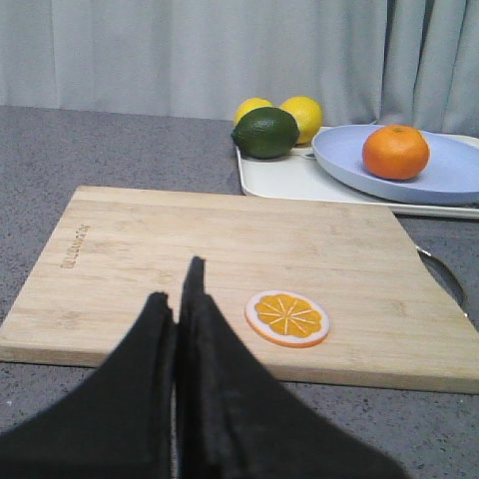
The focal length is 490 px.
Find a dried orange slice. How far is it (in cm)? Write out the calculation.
Pixel: (289, 319)
Edges: (248, 303), (326, 334)
Apparent span = sqrt((326 - 248)^2 + (334 - 303)^2) = 84 px
True span: about 5.8 cm
Distance from the camera = focal length * true span / apparent span = 490 * 5.8 / 84 = 33.8 cm
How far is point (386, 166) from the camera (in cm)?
58.0
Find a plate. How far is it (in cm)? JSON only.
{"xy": [460, 175], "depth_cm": 62.7}
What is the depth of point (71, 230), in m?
0.440
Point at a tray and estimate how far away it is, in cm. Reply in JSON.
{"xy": [294, 177], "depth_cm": 61.4}
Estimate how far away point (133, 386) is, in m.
0.076
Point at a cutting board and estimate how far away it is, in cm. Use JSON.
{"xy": [121, 244], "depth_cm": 42.4}
